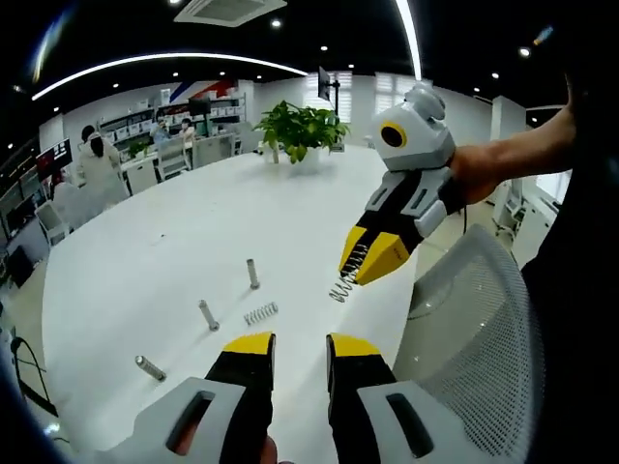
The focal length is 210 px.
**Question:** I wonder if point (383, 246) is further away from the camera than point (332, 239).
**Answer:** No.

**Question:** Point (437, 275) is how far from the camera, in metres?
**Answer:** 0.302 metres.

**Question:** How far is it from point (261, 159) over to point (332, 239), in metres?
**Answer:** 0.944 metres.

